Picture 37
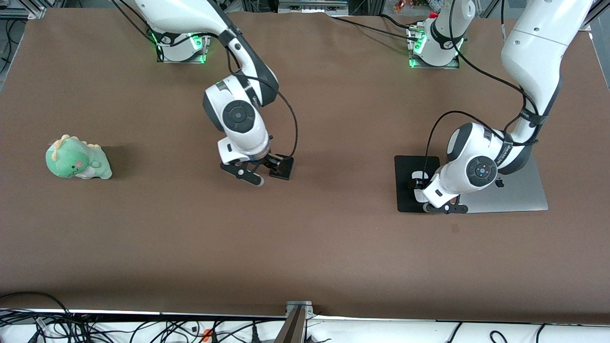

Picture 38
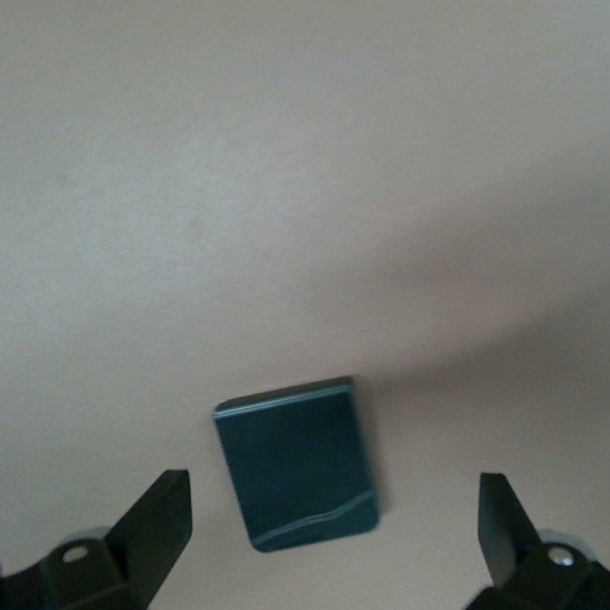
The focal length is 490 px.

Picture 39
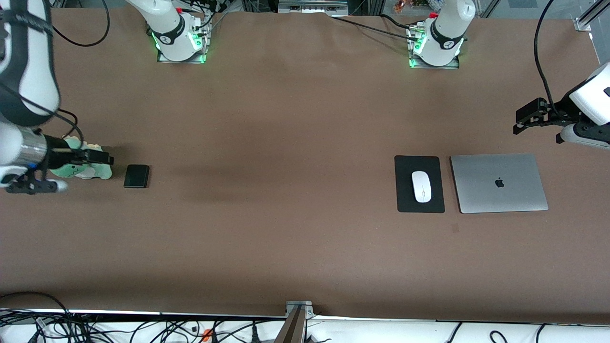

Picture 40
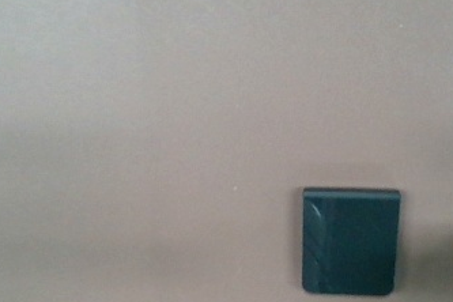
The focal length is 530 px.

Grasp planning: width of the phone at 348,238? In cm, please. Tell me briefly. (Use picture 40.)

7.2cm

